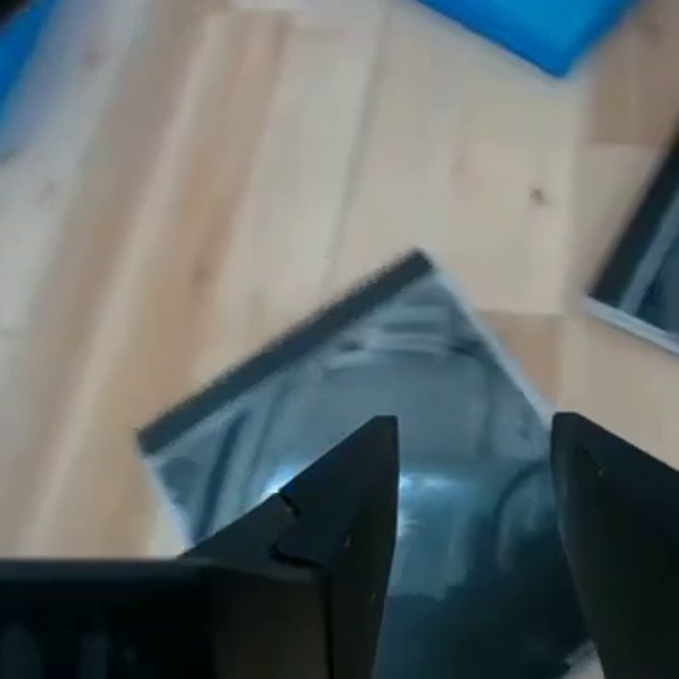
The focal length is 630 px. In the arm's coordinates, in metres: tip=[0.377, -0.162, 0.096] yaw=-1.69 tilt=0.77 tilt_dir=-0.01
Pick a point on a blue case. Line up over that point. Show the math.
Blue case: at (544, 18)
Where the gripper would land: (489, 524)
Offset right in the image ≈ 0.034 m
Offset up in the image ≈ 0.207 m
Image right, in the arm's axes = (cos(yaw), sin(yaw)) = (cos(-1.69), sin(-1.69)) = (-0.119, -0.993)
Image up, in the arm's axes = (-sin(yaw), cos(yaw)) = (0.993, -0.119)
Move = offset right × image right + offset up × image up = 0.034 × (-0.119, -0.993) + 0.207 × (0.993, -0.119) = (0.202, -0.058) m
Target = tip + move = (0.377, -0.162) + (0.202, -0.058) = (0.579, -0.220) m
Distance to move = √(0.202² + (-0.058)²) = 0.210 m
Already lined up (within 0.02 m)? 0.210 ≥ 0.02, so no
